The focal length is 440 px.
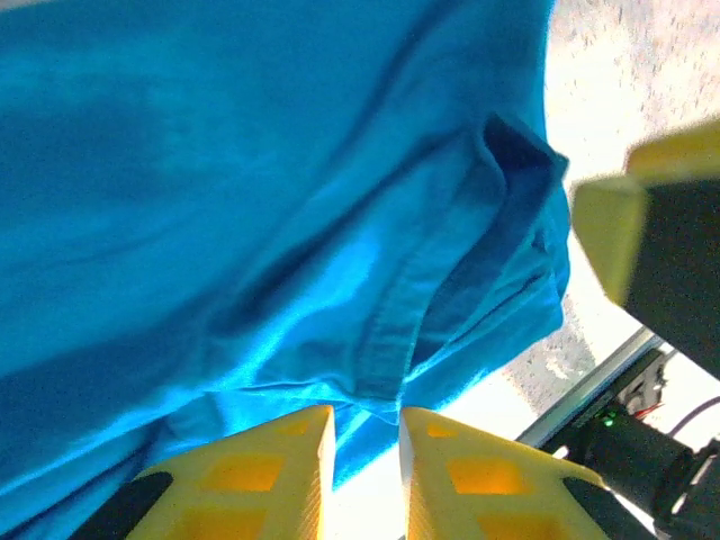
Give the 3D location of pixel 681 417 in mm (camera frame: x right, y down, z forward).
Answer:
(366, 169, 493)

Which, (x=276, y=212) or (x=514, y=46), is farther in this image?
(x=514, y=46)

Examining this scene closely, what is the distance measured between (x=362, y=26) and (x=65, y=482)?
19.7cm

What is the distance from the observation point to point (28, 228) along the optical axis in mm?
129

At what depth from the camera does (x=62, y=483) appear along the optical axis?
6.02 inches

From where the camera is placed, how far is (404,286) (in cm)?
18.6

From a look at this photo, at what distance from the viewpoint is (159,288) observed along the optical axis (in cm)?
15.0

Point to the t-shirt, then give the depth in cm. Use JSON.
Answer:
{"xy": [224, 201], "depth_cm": 15.4}

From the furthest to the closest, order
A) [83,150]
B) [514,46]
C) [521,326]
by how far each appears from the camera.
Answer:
[521,326] → [514,46] → [83,150]

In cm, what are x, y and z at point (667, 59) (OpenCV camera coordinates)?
(20.1, -13.8, 28.3)

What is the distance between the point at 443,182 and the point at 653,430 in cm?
30.1

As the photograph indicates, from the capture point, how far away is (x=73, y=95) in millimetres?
126

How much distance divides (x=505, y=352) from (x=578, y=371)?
0.119 meters

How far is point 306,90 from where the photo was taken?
0.161 metres

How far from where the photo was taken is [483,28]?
182 mm

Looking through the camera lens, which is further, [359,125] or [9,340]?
[359,125]

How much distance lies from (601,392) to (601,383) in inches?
0.52

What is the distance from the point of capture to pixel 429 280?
7.40 inches
